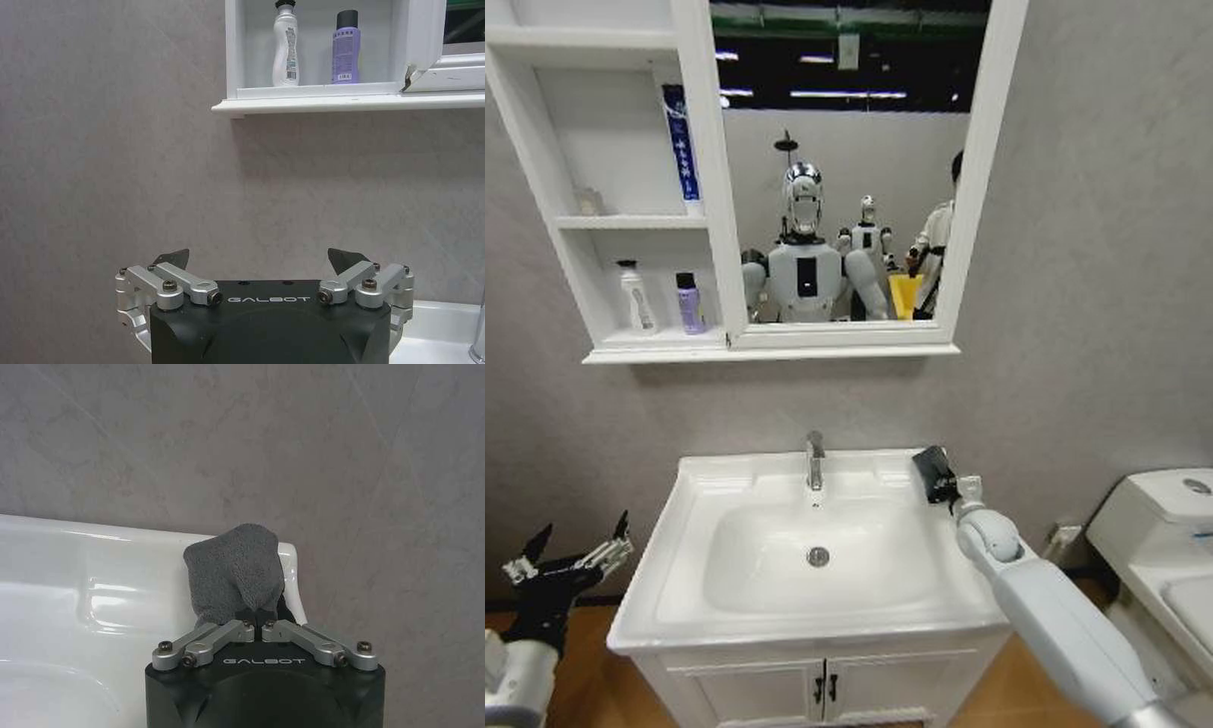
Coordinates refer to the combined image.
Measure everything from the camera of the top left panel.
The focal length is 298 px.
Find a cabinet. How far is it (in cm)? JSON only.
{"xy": [318, 102], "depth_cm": 44.8}
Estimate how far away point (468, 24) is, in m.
0.47
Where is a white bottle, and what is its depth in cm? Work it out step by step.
Location: (285, 46)
Edge pixels: (275, 43), (297, 43)
Apparent span = 297 - 275 = 22 px
Actual span ≈ 3.5 cm
Distance = focal length · actual span / apparent span = 298 · 3.5 / 22 = 47.4 cm
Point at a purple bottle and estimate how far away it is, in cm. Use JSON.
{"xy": [346, 47], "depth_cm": 47.1}
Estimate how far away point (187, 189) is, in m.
0.64
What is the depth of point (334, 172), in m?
0.57
